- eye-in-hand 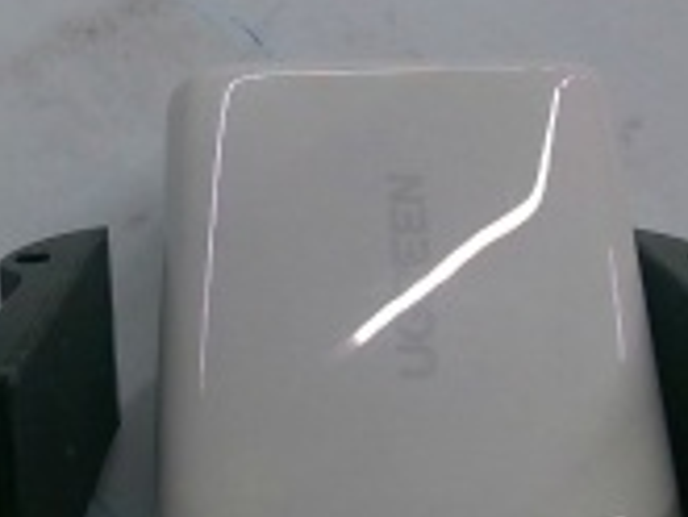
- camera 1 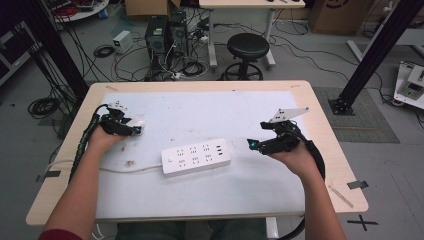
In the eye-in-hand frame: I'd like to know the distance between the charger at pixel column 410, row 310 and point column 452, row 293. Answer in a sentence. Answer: The direct distance between the charger at pixel column 410, row 310 and point column 452, row 293 works out to 4 mm.
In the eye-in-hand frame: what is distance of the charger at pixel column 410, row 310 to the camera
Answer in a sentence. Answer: Looking through the camera, the charger at pixel column 410, row 310 is about 81 mm away.
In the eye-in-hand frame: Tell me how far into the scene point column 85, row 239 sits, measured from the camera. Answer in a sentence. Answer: Point column 85, row 239 appears at a camera distance of 92 mm.
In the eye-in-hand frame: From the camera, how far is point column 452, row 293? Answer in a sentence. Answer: Relative to the camera, point column 452, row 293 sits at a depth of 82 mm.
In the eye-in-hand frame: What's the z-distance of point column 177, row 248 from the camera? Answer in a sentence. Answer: The distance from the camera to point column 177, row 248 is 84 mm.
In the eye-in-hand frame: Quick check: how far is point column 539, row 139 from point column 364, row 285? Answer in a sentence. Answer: The actual distance between point column 539, row 139 and point column 364, row 285 is close to 23 mm.
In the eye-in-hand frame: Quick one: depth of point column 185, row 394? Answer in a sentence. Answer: The camera is separated from point column 185, row 394 by 79 mm.
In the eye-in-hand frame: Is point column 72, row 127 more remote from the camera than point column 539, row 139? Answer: yes
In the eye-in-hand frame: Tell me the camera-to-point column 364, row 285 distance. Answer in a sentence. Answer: Seen from the camera, point column 364, row 285 lies at a depth of 82 mm.
